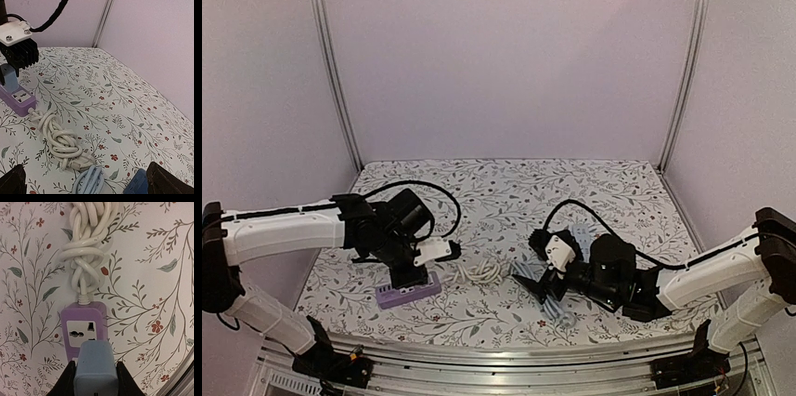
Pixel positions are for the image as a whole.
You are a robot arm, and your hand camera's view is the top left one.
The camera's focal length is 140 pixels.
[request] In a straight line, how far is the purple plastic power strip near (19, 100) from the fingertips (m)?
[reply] Roughly 0.249 m.
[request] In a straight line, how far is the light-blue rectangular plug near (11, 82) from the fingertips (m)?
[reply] Roughly 0.217 m.
